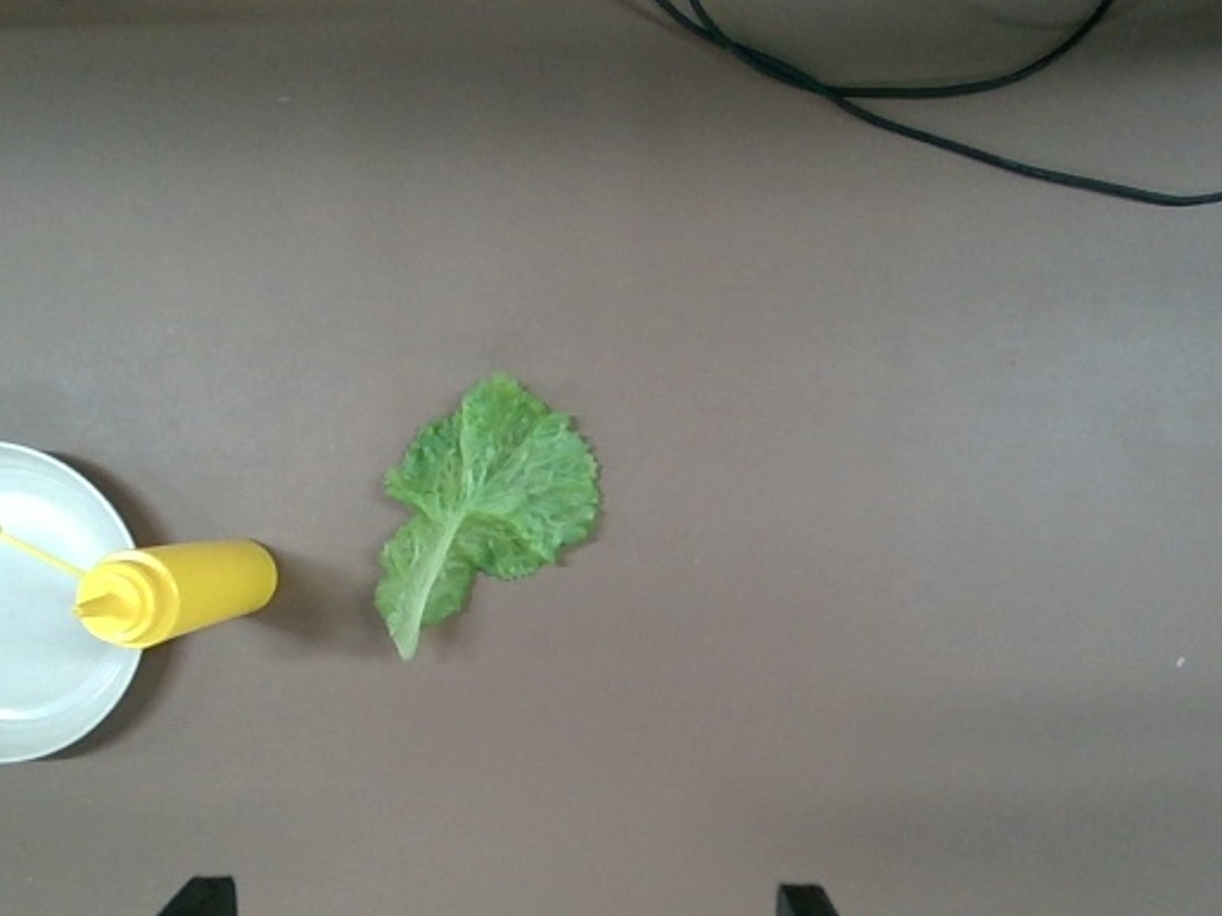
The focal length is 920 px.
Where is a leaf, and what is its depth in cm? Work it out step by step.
Pixel: (499, 485)
Edges: (380, 563), (574, 435)
Size in the image = √((574 - 380)² + (563 - 435)²) = 232 px
Physical size ≈ 14.2 cm
Depth = focal length × physical size / size in the image = 920 × 14.2 / 232 = 56.3 cm
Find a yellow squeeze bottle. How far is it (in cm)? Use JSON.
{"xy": [145, 596], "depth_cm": 42.7}
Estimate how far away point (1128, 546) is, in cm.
55.2
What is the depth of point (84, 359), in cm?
57.0
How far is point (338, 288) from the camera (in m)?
0.561
